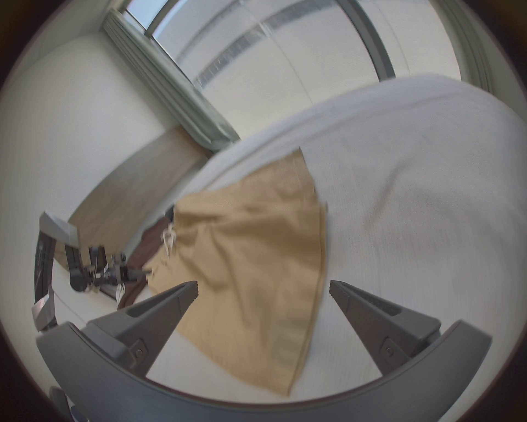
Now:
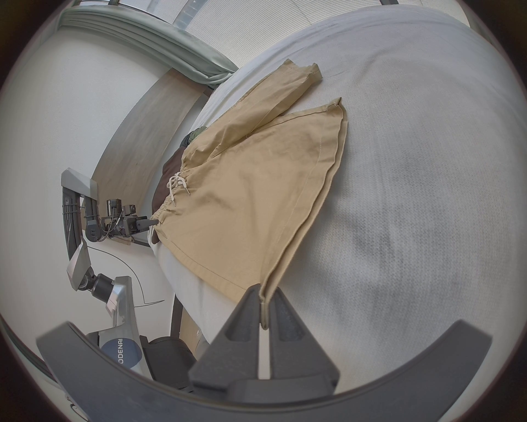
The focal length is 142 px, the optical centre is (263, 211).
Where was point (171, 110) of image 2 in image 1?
[170, 166]
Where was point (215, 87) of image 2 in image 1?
[215, 152]
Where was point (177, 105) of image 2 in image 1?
[176, 163]
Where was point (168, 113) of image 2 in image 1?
[166, 168]
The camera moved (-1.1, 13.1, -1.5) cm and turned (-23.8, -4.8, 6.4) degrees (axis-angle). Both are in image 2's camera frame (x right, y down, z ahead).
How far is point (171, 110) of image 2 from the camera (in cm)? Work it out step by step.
Match in image 1: (170, 166)
Lens distortion: too large to triangulate
Depth by eye ≈ 84.8 cm
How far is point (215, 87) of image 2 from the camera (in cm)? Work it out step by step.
Match in image 1: (215, 152)
Lens distortion: too large to triangulate
Depth by eye ≈ 100.6 cm
